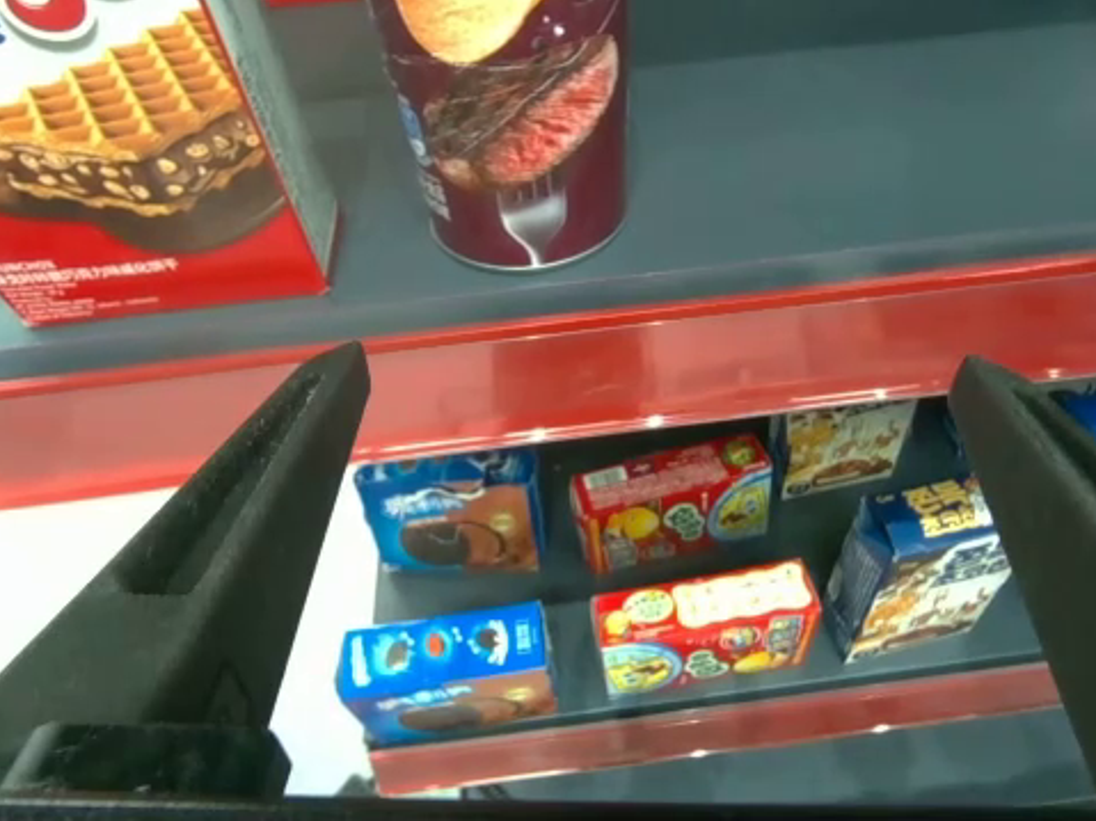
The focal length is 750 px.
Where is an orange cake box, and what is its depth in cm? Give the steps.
Position in the image: (694, 630)
Opposite edges: (600, 648), (820, 608)
Span in pixels = √((820 − 600)² + (648 − 608)²) = 224 px
True span ≈ 13.4 cm
Distance from the camera = focal length × true span / span in pixels = 750 × 13.4 / 224 = 44.9 cm
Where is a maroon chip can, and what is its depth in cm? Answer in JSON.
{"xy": [504, 65], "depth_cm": 17.0}
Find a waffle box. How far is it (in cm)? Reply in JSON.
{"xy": [88, 138], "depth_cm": 16.7}
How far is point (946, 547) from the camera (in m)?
0.41
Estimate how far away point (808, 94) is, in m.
0.27
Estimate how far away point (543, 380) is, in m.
0.21
